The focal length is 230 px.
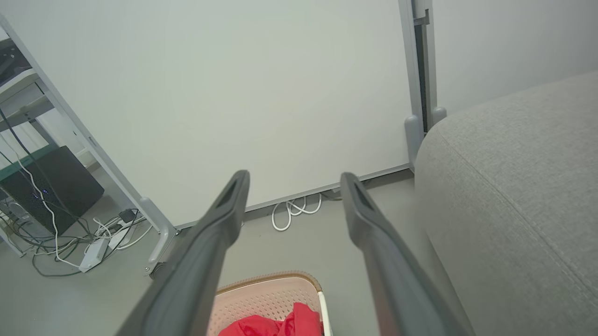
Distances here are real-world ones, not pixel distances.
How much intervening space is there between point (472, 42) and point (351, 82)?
0.316 m

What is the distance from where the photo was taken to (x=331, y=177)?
777 millimetres

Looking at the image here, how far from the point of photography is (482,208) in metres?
0.264

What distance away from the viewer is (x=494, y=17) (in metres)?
0.527

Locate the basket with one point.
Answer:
(268,294)

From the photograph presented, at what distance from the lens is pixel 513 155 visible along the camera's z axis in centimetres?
26.5

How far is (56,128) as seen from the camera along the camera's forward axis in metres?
1.625

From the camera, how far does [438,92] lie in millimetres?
630

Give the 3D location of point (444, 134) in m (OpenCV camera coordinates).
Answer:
(0.249, -0.054, 0.381)

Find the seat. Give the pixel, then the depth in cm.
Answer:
[518, 186], 23.6 cm

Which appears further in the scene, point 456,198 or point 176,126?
point 176,126

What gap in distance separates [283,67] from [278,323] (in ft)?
2.024

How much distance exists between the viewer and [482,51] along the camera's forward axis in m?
0.569

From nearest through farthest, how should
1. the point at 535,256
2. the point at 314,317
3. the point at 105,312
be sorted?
the point at 535,256 < the point at 314,317 < the point at 105,312

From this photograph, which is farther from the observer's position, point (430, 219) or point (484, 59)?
point (484, 59)

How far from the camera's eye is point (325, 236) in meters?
0.719

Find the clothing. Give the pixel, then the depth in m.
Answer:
(289, 325), 0.394 m

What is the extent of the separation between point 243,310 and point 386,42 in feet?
2.389

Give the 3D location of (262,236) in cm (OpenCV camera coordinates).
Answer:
(-12.5, 24.9, 81.1)

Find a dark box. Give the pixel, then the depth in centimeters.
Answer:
(51,186), 134.5 centimeters

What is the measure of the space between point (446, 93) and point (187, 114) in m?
0.742
